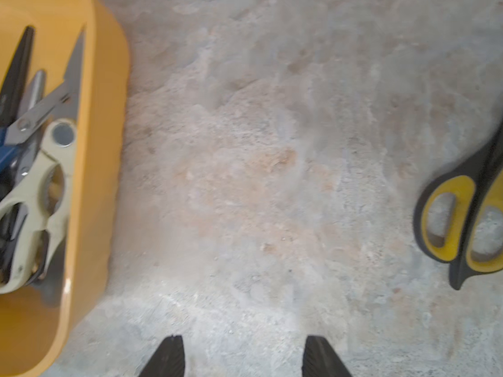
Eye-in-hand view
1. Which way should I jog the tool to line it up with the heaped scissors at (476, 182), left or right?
For the heaped scissors at (476, 182), it's right.
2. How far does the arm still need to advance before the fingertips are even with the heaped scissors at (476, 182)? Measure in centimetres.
11.2 cm more.
